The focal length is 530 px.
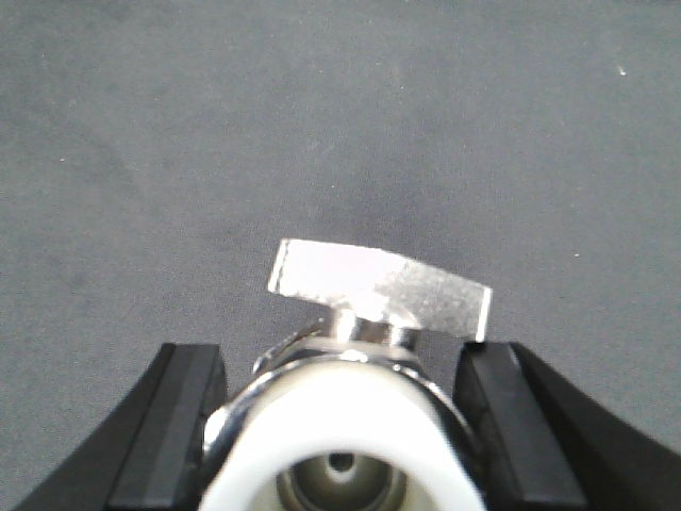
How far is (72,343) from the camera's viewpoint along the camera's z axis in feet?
1.432

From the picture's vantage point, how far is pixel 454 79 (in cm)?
59.2

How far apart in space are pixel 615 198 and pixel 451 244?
17.3cm

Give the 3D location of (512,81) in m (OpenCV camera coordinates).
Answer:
(0.193, -0.176, 0.593)

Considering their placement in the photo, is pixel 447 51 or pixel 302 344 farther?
pixel 447 51

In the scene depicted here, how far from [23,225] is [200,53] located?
261mm

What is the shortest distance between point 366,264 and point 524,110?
0.520m

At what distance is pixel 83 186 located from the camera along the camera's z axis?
507 millimetres

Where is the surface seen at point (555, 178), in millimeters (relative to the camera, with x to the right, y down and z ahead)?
(216, -60, 530)

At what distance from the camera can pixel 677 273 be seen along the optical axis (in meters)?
0.480

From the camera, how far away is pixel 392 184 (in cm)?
52.2

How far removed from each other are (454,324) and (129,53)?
23.25 inches

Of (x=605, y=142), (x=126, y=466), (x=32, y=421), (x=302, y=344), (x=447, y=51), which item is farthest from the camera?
(x=447, y=51)

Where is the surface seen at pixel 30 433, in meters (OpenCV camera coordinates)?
(-0.236, 0.149, 0.403)

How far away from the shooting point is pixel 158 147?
0.533m

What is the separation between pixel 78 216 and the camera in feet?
1.613

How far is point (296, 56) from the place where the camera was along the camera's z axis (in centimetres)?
60.0

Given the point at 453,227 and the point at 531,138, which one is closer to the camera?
the point at 453,227

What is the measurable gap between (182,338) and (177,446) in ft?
1.239

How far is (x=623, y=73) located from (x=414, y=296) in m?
0.614

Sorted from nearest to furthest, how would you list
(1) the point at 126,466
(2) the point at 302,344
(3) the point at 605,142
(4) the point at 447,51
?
(1) the point at 126,466, (2) the point at 302,344, (3) the point at 605,142, (4) the point at 447,51

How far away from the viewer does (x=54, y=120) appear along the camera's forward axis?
0.544 m

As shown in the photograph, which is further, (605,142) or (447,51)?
(447,51)
